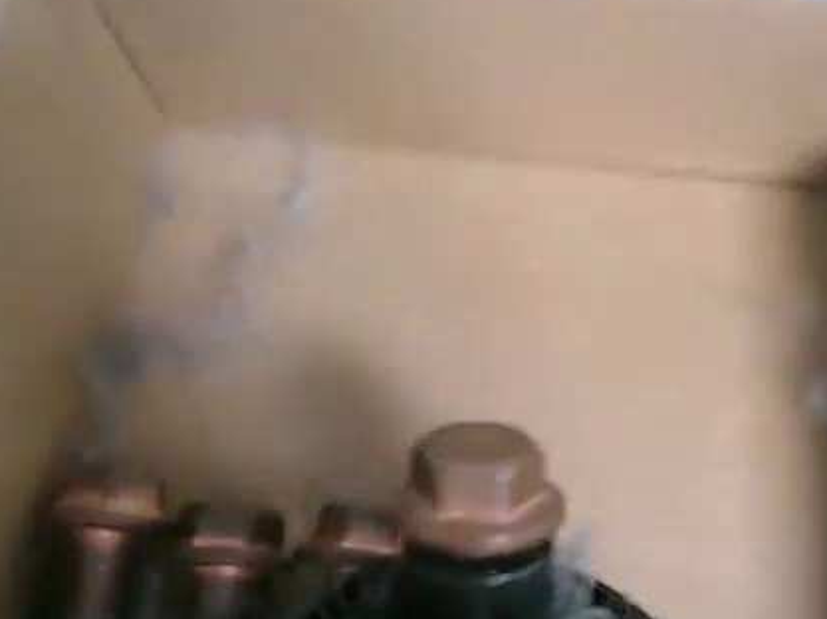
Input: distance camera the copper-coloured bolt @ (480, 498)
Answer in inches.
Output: 4 in
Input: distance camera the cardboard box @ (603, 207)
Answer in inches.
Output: 7 in
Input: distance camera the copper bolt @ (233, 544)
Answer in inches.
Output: 5 in
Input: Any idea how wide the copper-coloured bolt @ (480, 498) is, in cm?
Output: 2 cm
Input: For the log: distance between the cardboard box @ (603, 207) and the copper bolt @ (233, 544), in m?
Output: 0.10 m
